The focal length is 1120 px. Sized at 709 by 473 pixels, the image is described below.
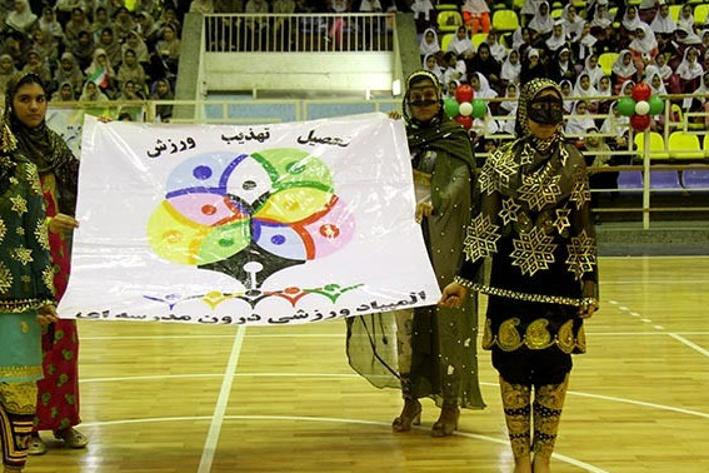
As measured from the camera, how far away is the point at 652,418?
541 cm

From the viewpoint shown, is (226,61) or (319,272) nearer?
(319,272)

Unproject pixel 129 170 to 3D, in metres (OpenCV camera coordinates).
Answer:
(-1.02, -0.30, 5.08)

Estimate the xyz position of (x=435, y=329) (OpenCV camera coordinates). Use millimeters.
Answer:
(373, 428, 5152)

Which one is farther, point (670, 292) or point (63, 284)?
point (670, 292)

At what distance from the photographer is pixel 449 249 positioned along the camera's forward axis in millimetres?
5109

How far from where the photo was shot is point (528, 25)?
56.1 feet

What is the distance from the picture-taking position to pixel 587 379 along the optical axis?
6315mm

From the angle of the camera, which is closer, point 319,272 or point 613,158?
point 319,272

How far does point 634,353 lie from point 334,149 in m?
2.79

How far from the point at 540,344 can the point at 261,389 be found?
241 centimetres

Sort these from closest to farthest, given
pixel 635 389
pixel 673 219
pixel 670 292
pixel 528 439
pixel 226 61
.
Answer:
pixel 528 439 → pixel 635 389 → pixel 670 292 → pixel 673 219 → pixel 226 61

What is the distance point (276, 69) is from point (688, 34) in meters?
6.03

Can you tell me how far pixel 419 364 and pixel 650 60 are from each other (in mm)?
11421

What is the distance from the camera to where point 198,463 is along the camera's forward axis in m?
4.71

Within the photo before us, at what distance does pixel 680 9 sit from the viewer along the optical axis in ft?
55.5

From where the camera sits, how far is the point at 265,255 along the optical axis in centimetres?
485

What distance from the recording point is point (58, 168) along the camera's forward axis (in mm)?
4802

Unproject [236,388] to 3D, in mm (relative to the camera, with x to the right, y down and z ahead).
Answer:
(-650, 841, 6172)

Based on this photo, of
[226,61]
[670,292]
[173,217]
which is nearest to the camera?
[173,217]

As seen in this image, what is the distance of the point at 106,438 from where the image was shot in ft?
16.8

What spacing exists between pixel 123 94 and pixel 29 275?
10016mm

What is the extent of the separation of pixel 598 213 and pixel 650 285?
13.7 ft
